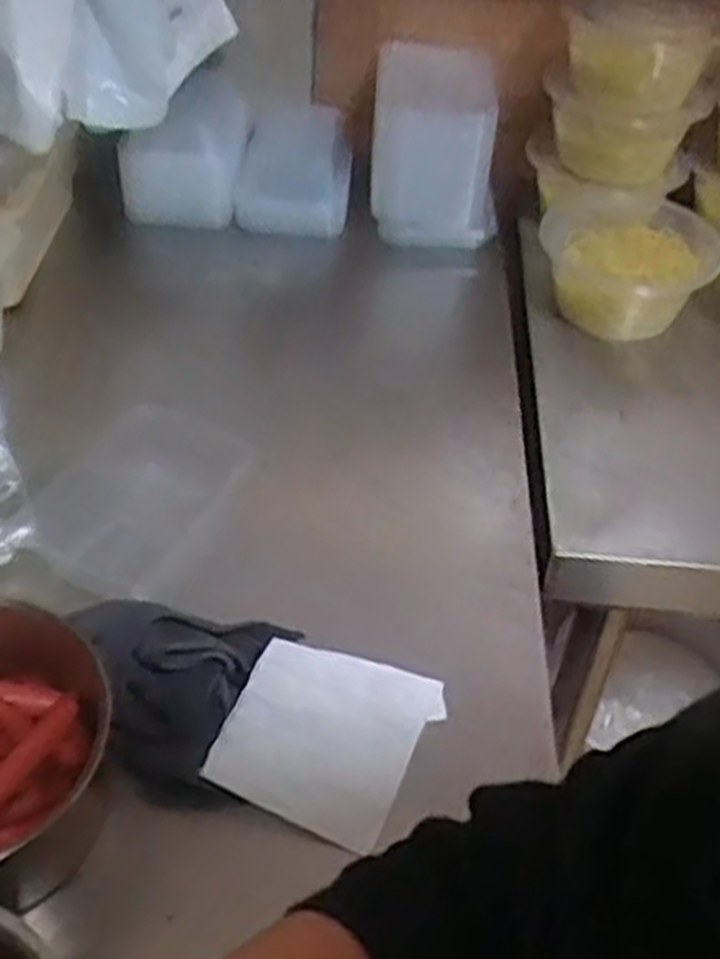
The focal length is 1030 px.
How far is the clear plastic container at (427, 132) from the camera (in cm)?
104.4
